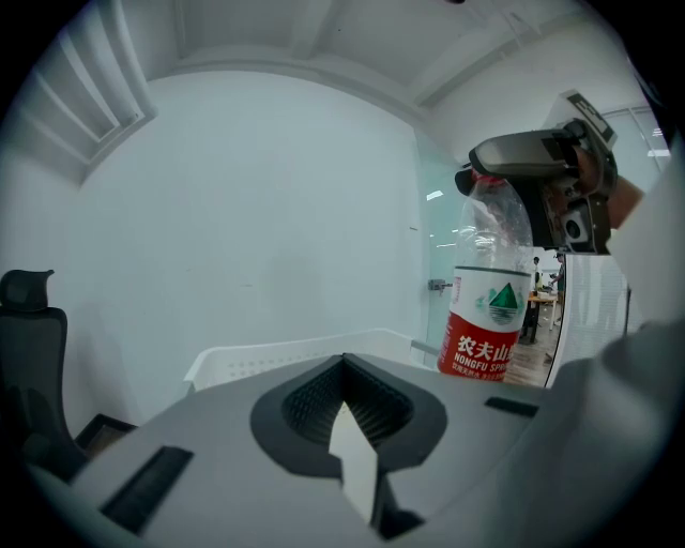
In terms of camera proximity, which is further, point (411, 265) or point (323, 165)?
point (411, 265)

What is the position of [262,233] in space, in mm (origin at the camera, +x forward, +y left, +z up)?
(686, 368, 182)

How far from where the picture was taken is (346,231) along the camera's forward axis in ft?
2.844

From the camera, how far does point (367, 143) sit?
932mm

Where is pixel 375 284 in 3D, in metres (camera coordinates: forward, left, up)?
(0.952, -0.193, -0.064)

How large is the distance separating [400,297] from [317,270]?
1.968 feet

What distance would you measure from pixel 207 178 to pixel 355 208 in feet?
2.589

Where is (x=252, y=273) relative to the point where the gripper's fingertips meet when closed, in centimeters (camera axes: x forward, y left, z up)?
(55.7, 41.4, 5.4)

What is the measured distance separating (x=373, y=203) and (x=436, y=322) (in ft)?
3.434

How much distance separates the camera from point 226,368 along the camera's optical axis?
20.6cm

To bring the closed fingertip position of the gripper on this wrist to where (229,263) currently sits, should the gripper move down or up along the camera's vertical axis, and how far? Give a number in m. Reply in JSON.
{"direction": "up", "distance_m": 0.096}

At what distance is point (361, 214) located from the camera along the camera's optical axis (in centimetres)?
90.8

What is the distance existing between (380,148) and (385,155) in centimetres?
6.8

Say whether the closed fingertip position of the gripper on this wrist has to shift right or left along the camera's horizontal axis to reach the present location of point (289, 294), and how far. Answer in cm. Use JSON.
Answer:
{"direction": "left", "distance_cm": 26.1}

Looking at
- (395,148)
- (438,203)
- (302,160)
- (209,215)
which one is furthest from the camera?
(438,203)

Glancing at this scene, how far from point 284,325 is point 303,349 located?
0.506m

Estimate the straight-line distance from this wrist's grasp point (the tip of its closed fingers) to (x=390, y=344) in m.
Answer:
0.253

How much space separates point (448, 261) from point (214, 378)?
1.562 m

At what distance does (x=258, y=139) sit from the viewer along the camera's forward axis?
25.41 inches

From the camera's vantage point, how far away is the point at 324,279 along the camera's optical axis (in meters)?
0.816

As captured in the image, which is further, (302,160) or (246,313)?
(302,160)

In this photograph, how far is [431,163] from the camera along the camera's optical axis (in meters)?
1.170

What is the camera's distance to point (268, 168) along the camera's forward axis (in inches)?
26.79

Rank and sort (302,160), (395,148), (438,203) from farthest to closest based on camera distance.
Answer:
1. (438,203)
2. (395,148)
3. (302,160)

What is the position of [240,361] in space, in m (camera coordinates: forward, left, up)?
(0.222, 0.170, -0.146)

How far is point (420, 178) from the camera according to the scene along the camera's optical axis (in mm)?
1133

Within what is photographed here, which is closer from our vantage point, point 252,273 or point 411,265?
point 252,273
